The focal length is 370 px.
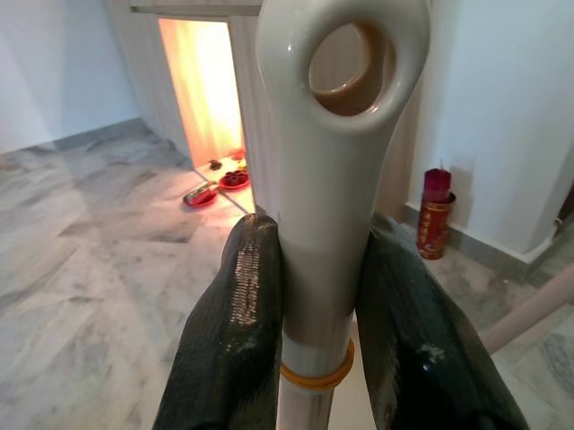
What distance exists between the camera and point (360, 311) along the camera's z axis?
0.09 meters

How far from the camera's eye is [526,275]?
3.617 feet

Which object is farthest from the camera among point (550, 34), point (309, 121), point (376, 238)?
point (550, 34)

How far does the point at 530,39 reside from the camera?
860 mm

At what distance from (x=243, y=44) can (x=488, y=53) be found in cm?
66.0

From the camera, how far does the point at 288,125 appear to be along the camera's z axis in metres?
0.06

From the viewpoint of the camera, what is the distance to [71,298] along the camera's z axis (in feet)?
3.96

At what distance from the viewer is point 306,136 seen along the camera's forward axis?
63 millimetres

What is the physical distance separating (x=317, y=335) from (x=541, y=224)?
1157 mm

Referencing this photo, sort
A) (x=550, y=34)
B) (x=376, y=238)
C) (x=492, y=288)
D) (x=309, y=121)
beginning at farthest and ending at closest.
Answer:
(x=492, y=288)
(x=550, y=34)
(x=376, y=238)
(x=309, y=121)

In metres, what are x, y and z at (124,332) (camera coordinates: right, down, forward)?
(-0.488, 0.349, 1.073)

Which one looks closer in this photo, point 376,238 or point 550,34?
point 376,238

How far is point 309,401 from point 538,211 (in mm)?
1101

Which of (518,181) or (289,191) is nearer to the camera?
(289,191)

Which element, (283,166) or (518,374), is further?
(518,374)

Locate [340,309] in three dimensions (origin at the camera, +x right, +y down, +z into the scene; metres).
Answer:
(0.012, 0.023, 0.087)

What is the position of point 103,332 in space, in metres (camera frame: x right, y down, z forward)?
(-0.552, 0.351, 1.079)

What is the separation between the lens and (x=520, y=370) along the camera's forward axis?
901 millimetres

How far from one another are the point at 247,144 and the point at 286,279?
124.5 cm

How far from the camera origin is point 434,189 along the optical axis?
1092mm

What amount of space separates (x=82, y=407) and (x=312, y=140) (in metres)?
1.10

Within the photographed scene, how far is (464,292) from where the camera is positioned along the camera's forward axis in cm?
109.6

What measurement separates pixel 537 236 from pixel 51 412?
1378 millimetres
